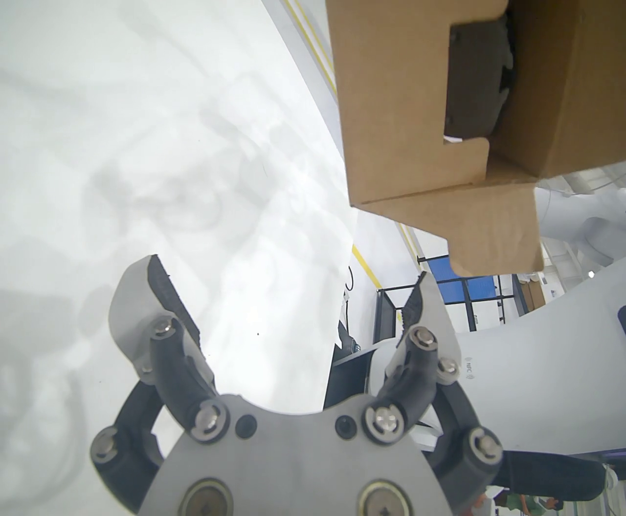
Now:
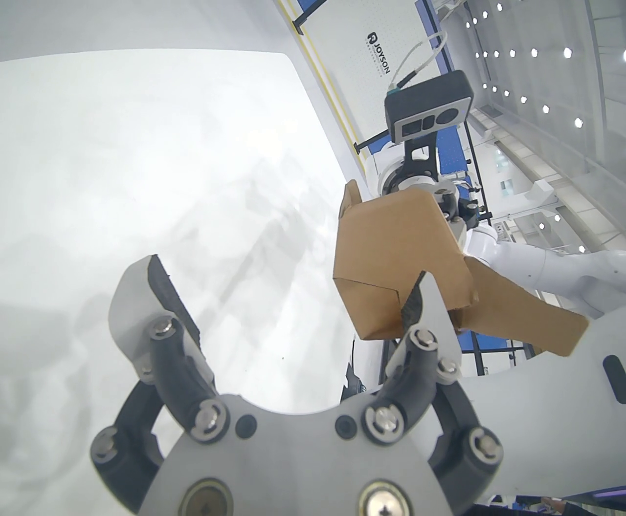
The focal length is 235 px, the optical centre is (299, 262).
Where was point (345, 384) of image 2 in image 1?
[337, 344]
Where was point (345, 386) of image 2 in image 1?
[337, 345]
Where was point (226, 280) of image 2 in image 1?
[177, 248]
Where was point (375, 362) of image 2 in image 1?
[369, 320]
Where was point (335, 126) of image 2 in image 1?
[316, 73]
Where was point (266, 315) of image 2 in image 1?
[236, 286]
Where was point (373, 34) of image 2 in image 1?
out of view
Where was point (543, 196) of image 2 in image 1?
hidden
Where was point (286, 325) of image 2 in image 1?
[262, 294]
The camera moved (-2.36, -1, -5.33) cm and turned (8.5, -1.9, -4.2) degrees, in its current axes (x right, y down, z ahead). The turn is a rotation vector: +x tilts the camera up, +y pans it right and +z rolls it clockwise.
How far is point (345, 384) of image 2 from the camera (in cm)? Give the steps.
Same point in image 1: (337, 344)
Lens distortion: small
Without the rotation = (337, 344) rotated by (-8.5, 1.9, 4.2) degrees = (340, 389)
Shift in x = 340 − 345 = -5 px, too small to triangulate
Depth ≈ 89.4 cm
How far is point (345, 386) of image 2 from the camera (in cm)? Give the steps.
Same point in image 1: (337, 345)
Lens distortion: small
Without the rotation = (337, 345) rotated by (-8.5, 1.9, 4.2) degrees = (340, 390)
Shift in x = 340 − 345 = -5 px, too small to triangulate
Depth ≈ 88.8 cm
